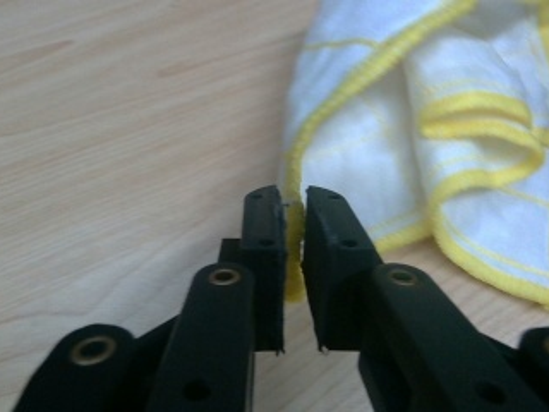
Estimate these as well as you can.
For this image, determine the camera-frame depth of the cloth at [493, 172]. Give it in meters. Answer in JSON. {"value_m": 0.145}
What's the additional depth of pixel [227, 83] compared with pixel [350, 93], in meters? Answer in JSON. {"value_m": 0.068}
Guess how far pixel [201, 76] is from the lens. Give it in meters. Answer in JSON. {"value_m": 0.199}
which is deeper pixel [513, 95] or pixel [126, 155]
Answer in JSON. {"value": "pixel [126, 155]"}
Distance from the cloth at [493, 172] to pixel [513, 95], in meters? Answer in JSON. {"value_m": 0.029}
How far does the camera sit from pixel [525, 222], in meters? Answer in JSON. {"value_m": 0.154}
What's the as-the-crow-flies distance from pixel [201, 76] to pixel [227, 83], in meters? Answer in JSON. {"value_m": 0.015}
